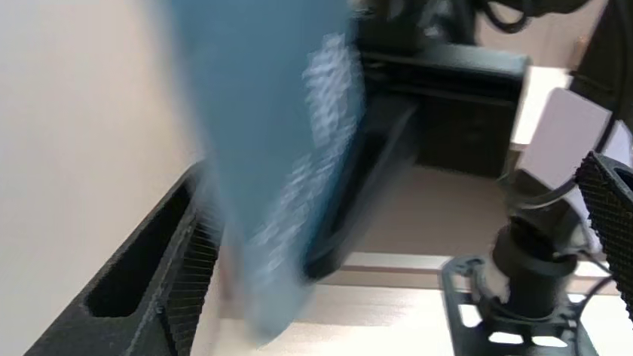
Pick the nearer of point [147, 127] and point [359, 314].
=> point [147, 127]
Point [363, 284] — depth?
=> 46.6 in
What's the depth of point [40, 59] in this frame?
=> 17.2 in
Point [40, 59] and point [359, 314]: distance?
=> 33.7 in
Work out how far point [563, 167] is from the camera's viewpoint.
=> 15.5 in
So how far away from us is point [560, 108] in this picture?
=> 15.5 in
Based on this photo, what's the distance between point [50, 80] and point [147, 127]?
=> 8.8 in
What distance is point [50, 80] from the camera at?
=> 17.8 in
